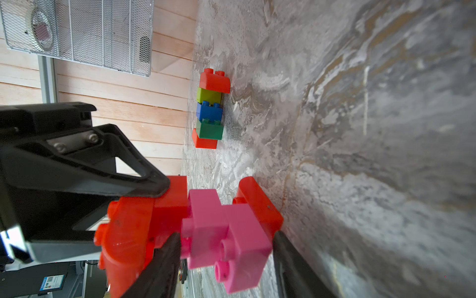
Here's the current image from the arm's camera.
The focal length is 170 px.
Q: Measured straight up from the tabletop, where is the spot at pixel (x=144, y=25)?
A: 0.148 m
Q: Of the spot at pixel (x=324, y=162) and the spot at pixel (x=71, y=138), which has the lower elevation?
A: The spot at pixel (x=324, y=162)
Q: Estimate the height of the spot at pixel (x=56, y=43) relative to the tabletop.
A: 0.354 m
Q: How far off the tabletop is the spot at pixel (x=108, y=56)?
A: 0.237 m
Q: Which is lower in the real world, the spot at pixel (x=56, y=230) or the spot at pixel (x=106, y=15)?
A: The spot at pixel (x=56, y=230)
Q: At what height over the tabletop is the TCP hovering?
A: 0.037 m
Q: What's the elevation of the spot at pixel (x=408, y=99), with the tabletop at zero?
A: 0.000 m
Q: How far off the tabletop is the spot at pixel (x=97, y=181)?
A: 0.109 m
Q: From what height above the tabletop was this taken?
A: 0.075 m
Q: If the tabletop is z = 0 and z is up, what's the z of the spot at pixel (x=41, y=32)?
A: 0.379 m
